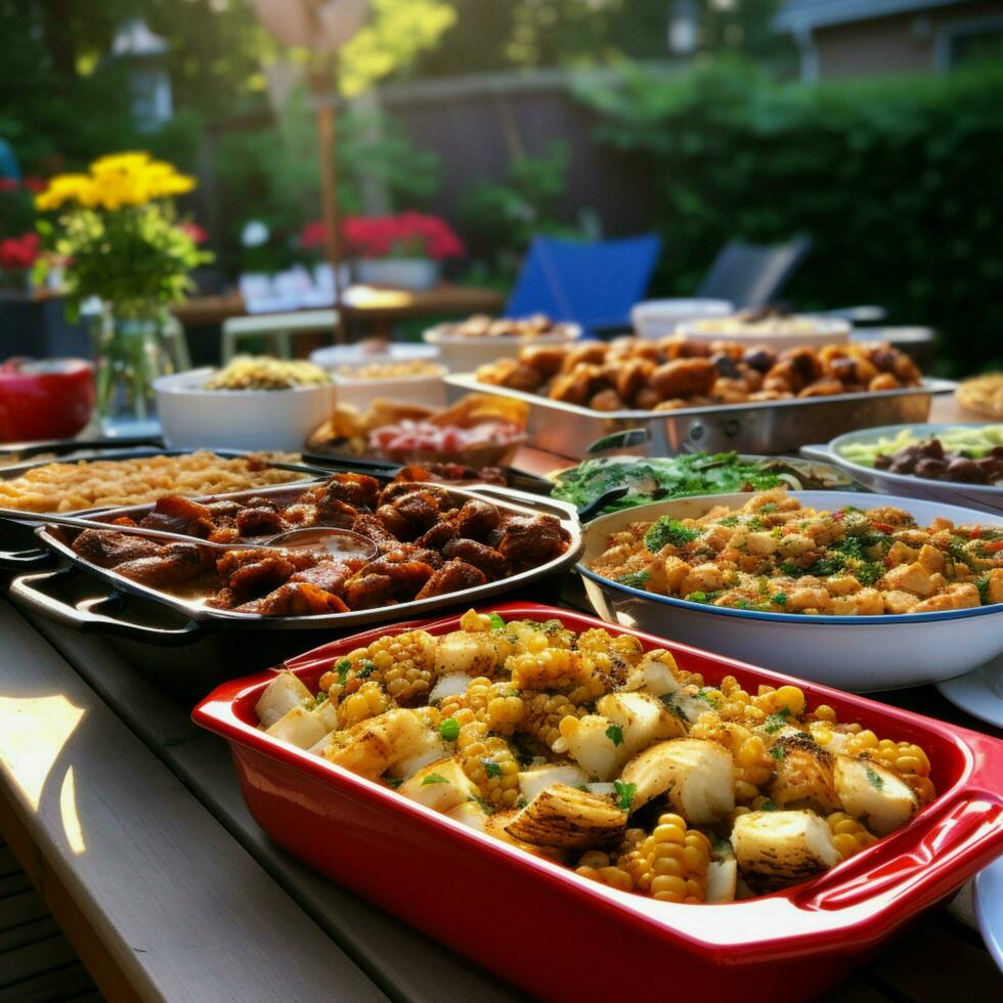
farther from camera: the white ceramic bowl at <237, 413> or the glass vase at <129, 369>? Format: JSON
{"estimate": "glass vase"}

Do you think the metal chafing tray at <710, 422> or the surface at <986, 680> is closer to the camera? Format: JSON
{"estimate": "surface at <986, 680>"}

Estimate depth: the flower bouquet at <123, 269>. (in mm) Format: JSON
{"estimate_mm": 2182}

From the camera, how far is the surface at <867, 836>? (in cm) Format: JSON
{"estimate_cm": 109.2}

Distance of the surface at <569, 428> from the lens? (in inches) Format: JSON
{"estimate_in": 74.0}

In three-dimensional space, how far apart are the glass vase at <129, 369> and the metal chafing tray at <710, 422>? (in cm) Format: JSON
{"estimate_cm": 78.4}

